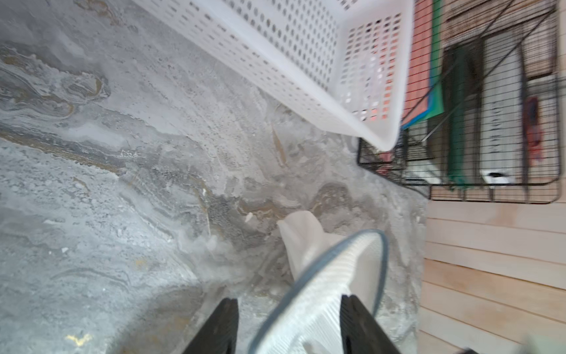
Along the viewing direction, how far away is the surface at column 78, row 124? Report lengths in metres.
0.173 m
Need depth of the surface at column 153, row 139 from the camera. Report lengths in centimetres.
20.4 cm
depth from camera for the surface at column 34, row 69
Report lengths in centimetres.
15.9 cm
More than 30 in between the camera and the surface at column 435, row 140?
no
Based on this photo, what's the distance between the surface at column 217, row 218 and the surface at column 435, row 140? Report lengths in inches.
19.1 in
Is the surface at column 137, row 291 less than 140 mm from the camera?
no
